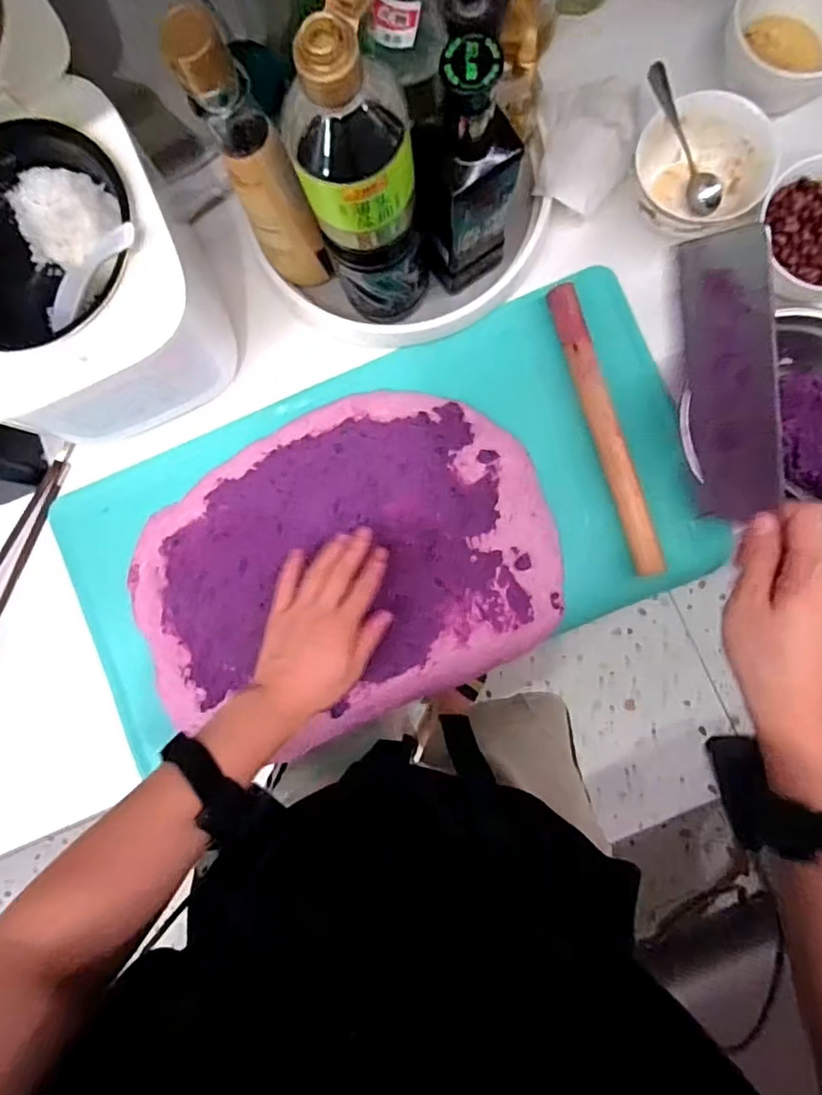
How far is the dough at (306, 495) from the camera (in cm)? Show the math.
Edge pixels: (149, 653), (541, 486)
Physical size ≈ 41.1 cm
Apparent size = sqrt((541 - 149)^2 + (653 - 486)^2) = 426 px
Focal length ≈ 570 px
Depth = focal length * physical size / apparent size = 570 * 41.1 / 426 = 55.0 cm
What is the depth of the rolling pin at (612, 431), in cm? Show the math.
Edge pixels: (557, 285), (655, 576)
Physical size ≈ 28.6 cm
Apparent size = sqrt((655 - 557)^2 + (576 - 285)^2) = 307 px
Depth = focal length * physical size / apparent size = 570 * 28.6 / 307 = 53.1 cm
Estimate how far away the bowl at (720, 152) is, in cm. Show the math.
Edge pixels: (705, 89), (705, 233)
Physical size ≈ 13.1 cm
Apparent size = 233 - 89 = 144 px
Depth = focal length * physical size / apparent size = 570 * 13.1 / 144 = 51.9 cm
